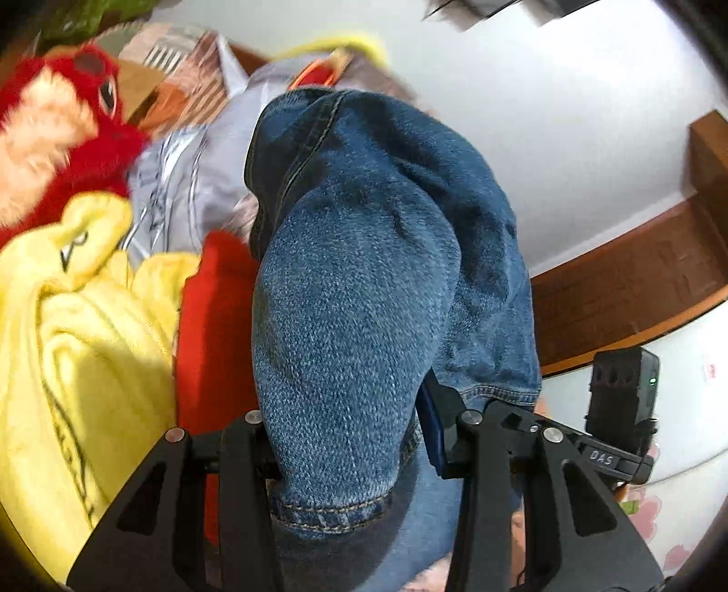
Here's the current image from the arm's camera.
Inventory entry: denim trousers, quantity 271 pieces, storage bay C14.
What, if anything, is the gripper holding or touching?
A blue denim item
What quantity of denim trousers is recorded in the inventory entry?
The recorded quantity is 271 pieces.
How far into the scene is the spot at pixel (x=144, y=272), counting from the camera (m)? Roughly is fine.
That's 0.19 m.
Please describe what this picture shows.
A black two-jawed gripper is at a blue denim item, with yellow, red and grey fabrics and a fluffy red item piled to the left and a pale surface to the right.
how far is the red garment at (x=214, y=328) from the spot at pixel (x=339, y=499) in real life
Give it in m. Roughly is fine.
My estimate is 0.17 m.
Tell me the distance from the viewpoint to the spot at pixel (x=342, y=492). Give it in m. Roughly is fine.
About 0.06 m from the camera.
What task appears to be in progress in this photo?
Handling clothes or textiles
Camera-to-red garment at (x=214, y=328) range (m)? Roughly is fine.
Maybe 0.19 m.
